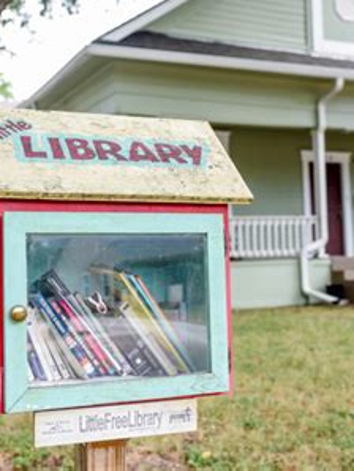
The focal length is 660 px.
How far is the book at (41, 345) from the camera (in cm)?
178.6
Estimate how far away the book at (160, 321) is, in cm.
196.4
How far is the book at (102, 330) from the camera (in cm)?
187.5
